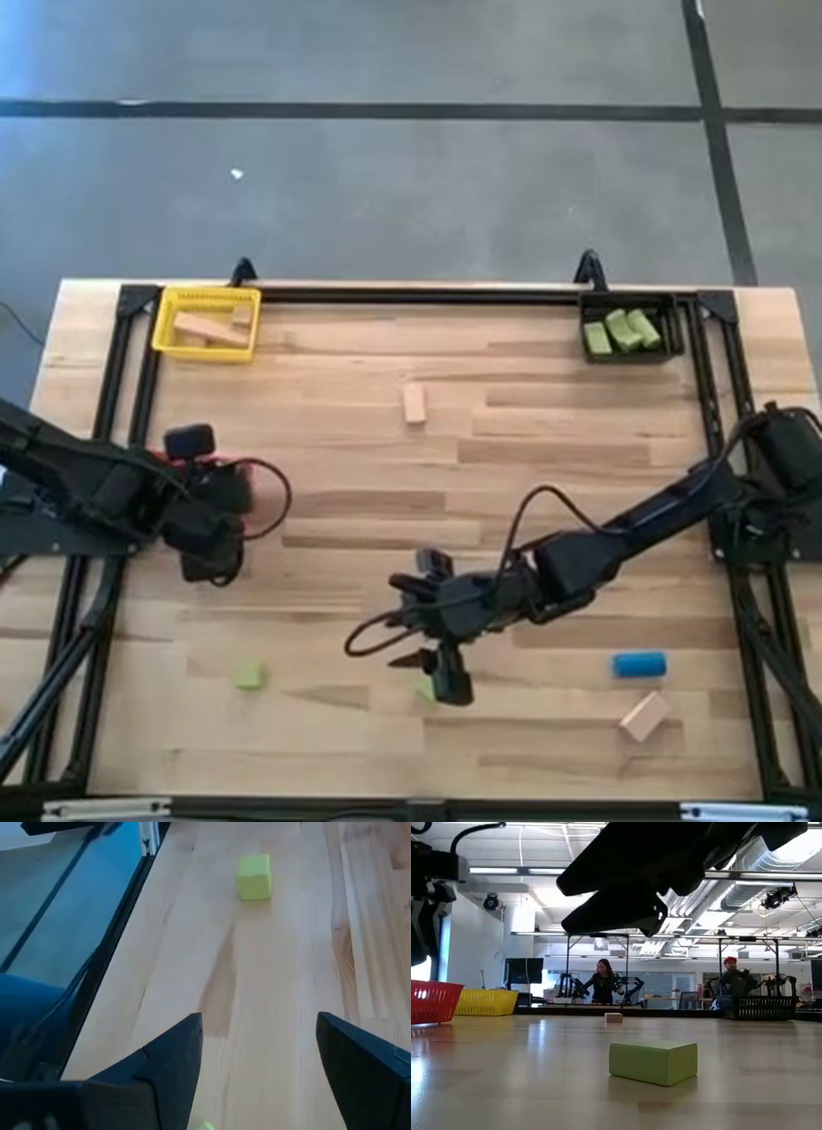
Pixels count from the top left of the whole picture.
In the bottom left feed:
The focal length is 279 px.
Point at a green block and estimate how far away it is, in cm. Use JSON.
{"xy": [255, 875], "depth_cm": 25.2}
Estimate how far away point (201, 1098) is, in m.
0.19
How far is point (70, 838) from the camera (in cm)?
232.5
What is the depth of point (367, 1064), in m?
0.07
